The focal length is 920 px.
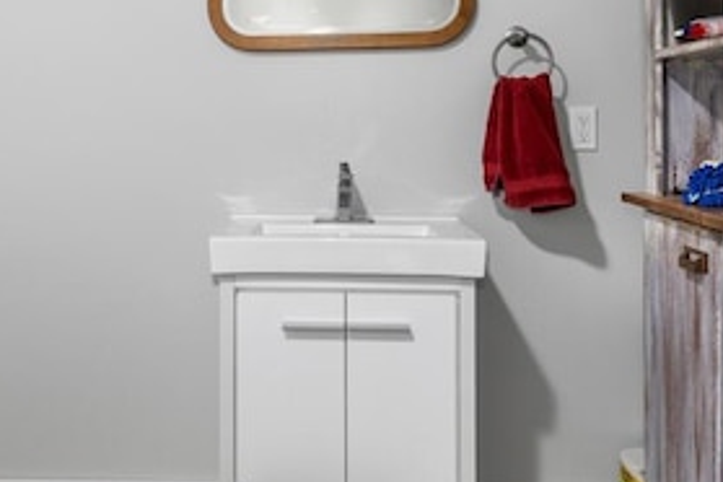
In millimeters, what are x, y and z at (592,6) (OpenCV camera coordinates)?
(590, -606, 2362)

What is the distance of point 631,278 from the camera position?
247 cm

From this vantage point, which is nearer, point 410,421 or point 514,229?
point 410,421

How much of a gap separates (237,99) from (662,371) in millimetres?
1200

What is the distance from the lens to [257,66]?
2.36 meters

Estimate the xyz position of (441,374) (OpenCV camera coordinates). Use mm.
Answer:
(167, 280, 2041)

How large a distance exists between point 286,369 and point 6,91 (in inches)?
42.8

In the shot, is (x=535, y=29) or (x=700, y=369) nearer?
(x=700, y=369)

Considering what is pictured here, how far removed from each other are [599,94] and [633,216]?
0.33 metres

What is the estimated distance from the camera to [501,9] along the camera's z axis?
236cm

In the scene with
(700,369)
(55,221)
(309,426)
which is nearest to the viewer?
(700,369)

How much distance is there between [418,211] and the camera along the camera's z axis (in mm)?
2422

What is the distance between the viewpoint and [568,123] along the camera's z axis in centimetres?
239

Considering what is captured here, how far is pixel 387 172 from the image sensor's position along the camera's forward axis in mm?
2406

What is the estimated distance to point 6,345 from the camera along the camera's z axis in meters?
2.45

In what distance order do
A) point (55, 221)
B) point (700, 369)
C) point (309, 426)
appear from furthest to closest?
point (55, 221) > point (309, 426) > point (700, 369)

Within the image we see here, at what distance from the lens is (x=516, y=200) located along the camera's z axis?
2.28 metres

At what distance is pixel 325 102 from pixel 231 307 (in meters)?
0.66

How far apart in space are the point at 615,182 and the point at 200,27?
3.77ft

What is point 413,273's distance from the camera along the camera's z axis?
2.01 metres

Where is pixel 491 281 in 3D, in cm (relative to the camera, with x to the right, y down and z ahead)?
(33, 10, 245)

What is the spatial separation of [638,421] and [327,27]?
1.30 m
